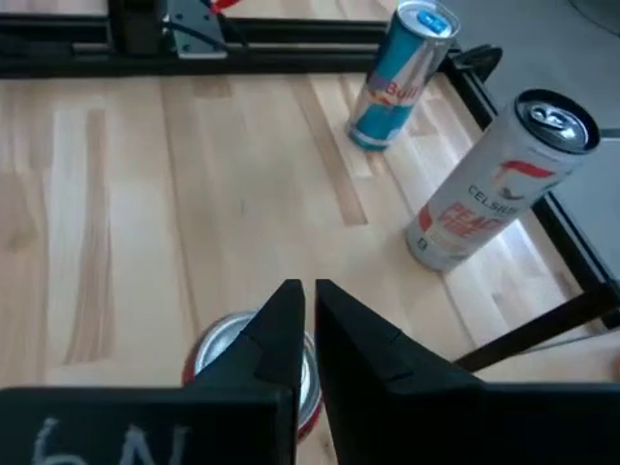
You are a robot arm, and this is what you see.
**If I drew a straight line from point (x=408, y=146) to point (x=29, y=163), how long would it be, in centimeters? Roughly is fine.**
36

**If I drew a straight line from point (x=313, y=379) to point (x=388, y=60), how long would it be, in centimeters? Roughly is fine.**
28

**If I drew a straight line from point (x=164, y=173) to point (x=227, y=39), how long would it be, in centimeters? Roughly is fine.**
18

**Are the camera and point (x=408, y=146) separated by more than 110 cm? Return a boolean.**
false

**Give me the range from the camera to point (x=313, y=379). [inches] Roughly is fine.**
7

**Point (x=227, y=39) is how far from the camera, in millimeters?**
448

